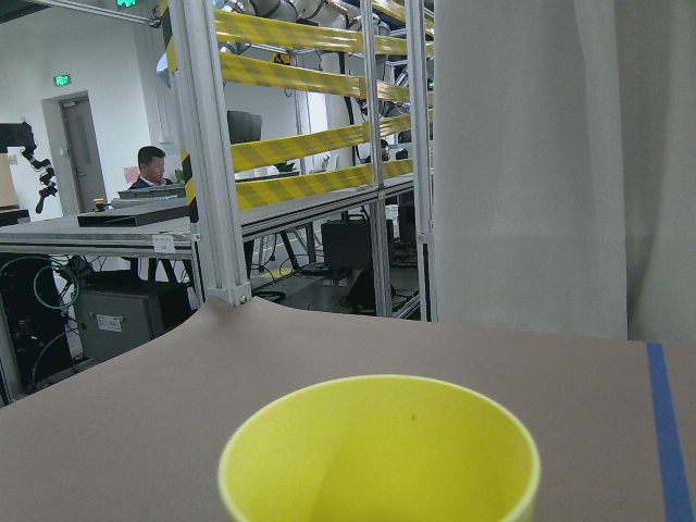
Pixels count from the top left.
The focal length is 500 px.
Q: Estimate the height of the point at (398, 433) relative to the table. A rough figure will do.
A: Approximately 88 mm
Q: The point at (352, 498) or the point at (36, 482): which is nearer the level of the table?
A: The point at (36, 482)
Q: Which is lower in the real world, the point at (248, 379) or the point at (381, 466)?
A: The point at (248, 379)
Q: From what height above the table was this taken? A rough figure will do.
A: Approximately 175 mm
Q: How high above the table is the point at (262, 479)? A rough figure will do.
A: Approximately 91 mm
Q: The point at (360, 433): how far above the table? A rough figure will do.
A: Approximately 88 mm
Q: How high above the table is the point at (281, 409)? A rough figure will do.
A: Approximately 102 mm
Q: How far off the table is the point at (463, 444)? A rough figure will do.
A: Approximately 89 mm
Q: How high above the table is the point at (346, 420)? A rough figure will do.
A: Approximately 93 mm
